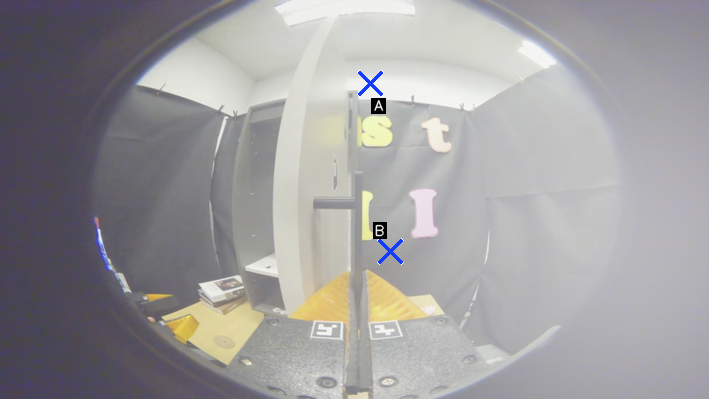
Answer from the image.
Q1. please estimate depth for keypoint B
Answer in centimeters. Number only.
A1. 89.9

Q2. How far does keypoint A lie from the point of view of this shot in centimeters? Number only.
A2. 101.9

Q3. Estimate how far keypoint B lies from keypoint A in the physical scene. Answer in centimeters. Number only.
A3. 131.2

